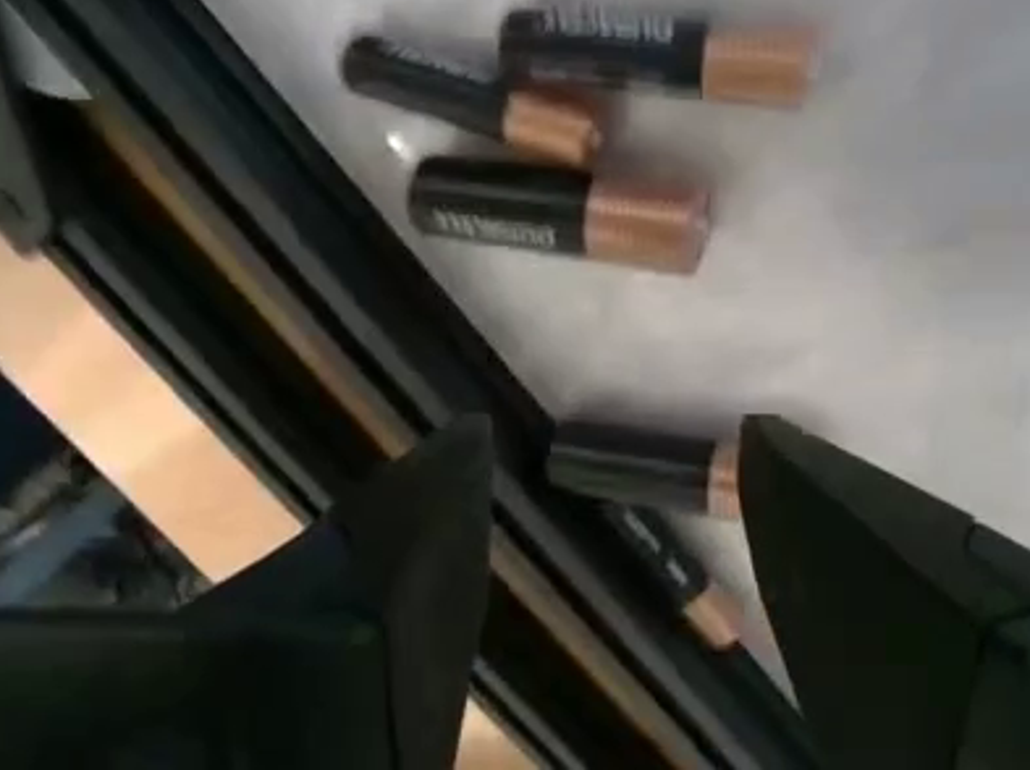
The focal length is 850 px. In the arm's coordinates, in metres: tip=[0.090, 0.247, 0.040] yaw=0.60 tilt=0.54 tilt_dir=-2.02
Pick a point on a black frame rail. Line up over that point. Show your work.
Black frame rail: pixel (174, 189)
Where the gripper would land: (702, 285)
Gap right in the image ≈ -0.106 m
Gap up in the image ≈ 0.000 m
Image right, in the arm's axes = (cos(yaw), sin(yaw)) = (cos(0.60), sin(0.60)) = (0.825, 0.565)
Image up, in the arm's axes = (-sin(yaw), cos(yaw)) = (-0.565, 0.825)
Move = gap right × image right + gap up × image up = -0.106 × (0.825, 0.565) + 0.000 × (-0.565, 0.825) = (-0.087, -0.060) m
Goal = tip + move = (0.090, 0.247) + (-0.087, -0.060) = (0.003, 0.187) m
Distance to move = √((-0.087)² + (-0.060)²) = 0.106 m
Lined up to begin with (within 0.02 m)? 0.106 ≥ 0.02, so no
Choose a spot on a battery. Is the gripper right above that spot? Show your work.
Battery: pixel (522, 205)
Where the gripper would land: (702, 285)
Gap right in the image ≈ -0.027 m
Gap up in the image ≈ 0.014 m
Image right, in the arm's axes = (cos(yaw), sin(yaw)) = (cos(0.60), sin(0.60)) = (0.825, 0.565)
Image up, in the arm's axes = (-sin(yaw), cos(yaw)) = (-0.565, 0.825)
Move = gap right × image right + gap up × image up = -0.027 × (0.825, 0.565) + 0.014 × (-0.565, 0.825) = (-0.030, -0.004) m
Goal = tip + move = (0.090, 0.247) + (-0.030, -0.004) = (0.060, 0.243) m
Distance to move = √((-0.030)² + (-0.004)²) = 0.030 m
Lined up (within 0.02 m)? 0.030 ≥ 0.02, so no
